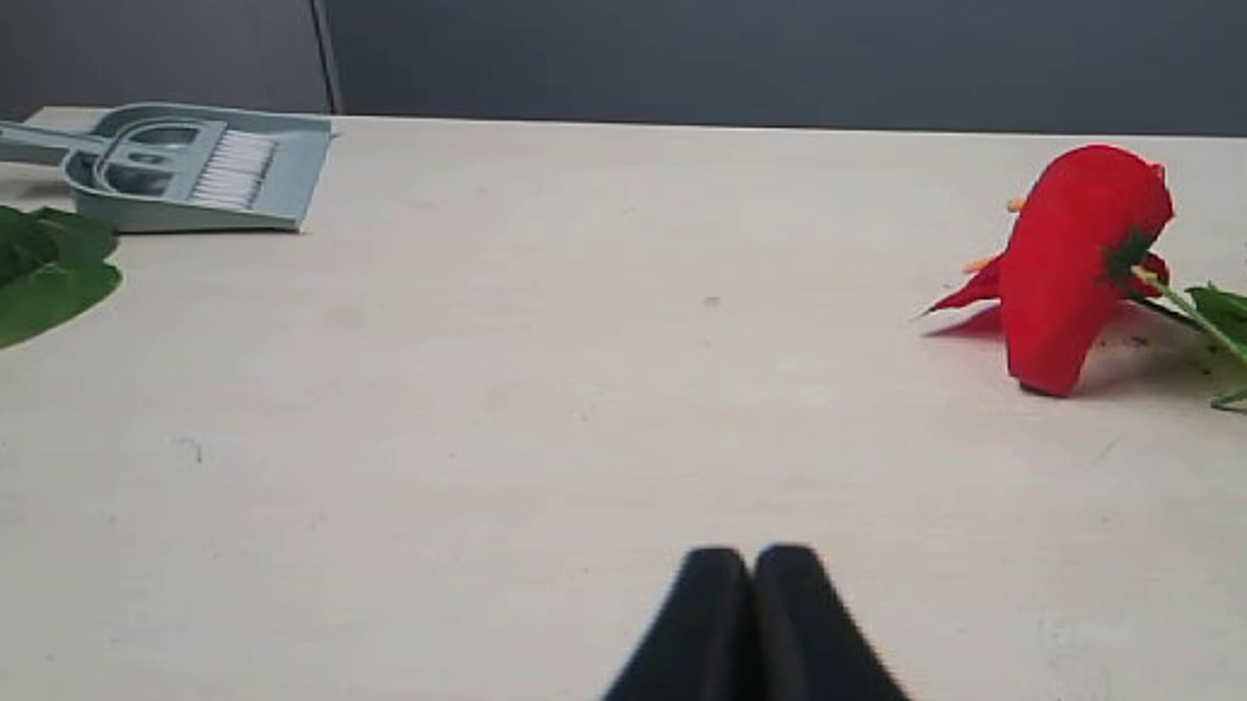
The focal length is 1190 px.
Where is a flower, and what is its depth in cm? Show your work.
Position in the image: (1079, 257)
Endpoints: (1006, 340), (1158, 165)
Size in the image = √((1158 − 1006)² + (340 − 165)²) = 232 px
Real size ≈ 8.4 cm
Distance from the camera = focal length × real size / size in the image = 1190 × 8.4 / 232 = 43.1 cm
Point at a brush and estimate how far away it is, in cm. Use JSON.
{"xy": [196, 167], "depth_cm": 58.6}
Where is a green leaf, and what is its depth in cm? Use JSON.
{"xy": [27, 274], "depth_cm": 50.6}
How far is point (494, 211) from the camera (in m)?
0.58
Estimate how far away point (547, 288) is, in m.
0.52
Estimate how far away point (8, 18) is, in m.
0.87
